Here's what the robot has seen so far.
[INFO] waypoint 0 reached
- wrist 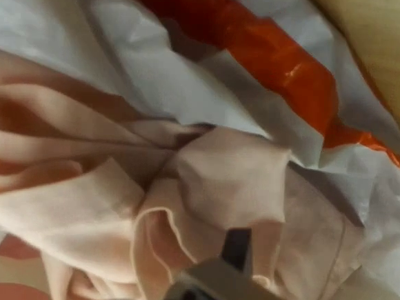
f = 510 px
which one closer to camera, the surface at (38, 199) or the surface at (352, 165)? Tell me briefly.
Looks like the surface at (38, 199).

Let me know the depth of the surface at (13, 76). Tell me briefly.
Estimated at 0.175 m.

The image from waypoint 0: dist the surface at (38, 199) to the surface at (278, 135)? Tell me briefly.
0.086 m or so.

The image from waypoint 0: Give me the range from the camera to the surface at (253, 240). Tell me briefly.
Around 0.191 m.

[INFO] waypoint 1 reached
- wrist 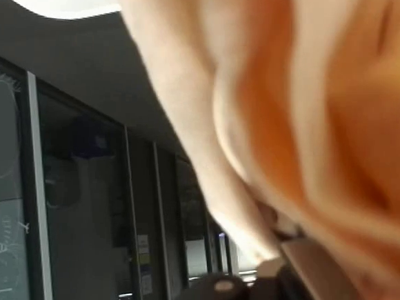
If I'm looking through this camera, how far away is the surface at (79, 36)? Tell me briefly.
3.045 m.

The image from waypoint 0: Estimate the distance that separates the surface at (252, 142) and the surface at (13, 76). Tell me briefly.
About 0.081 m.

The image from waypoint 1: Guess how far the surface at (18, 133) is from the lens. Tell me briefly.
About 3.385 m.

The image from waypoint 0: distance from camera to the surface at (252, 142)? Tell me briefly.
Maybe 0.190 m.

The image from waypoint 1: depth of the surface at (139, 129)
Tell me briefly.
Estimated at 4.833 m.

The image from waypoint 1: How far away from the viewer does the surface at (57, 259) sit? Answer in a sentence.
I'd say 3.603 m.

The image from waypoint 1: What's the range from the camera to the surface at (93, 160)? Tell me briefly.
About 4.176 m from the camera.

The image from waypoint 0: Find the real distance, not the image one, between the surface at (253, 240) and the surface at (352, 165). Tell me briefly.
Roughly 0.058 m in a straight line.

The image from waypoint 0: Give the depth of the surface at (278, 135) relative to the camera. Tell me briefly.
Roughly 0.194 m.

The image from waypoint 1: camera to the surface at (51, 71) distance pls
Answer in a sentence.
It's about 3.488 m away.

